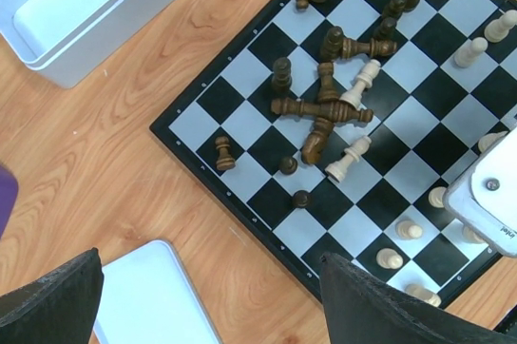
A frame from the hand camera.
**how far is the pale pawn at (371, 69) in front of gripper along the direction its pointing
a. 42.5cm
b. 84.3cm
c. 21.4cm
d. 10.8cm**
c

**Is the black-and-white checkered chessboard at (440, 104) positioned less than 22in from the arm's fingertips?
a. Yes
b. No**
a

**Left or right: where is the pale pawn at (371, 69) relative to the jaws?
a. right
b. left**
a

